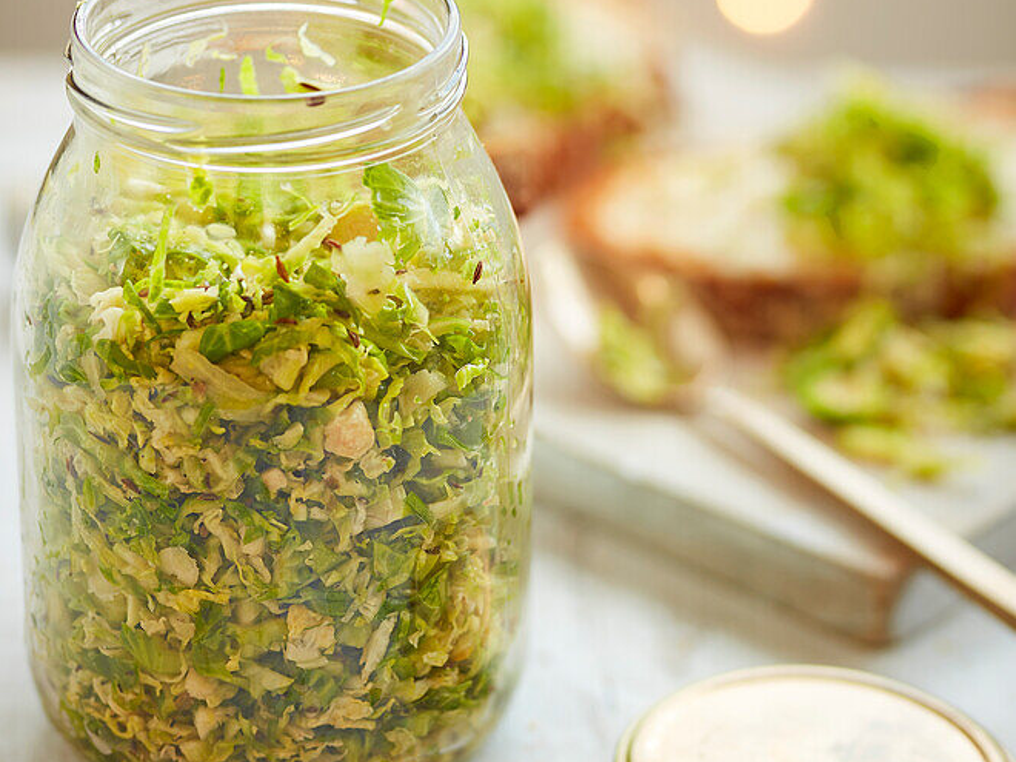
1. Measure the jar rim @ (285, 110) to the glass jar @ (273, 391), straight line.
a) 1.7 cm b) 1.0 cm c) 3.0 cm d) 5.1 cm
d
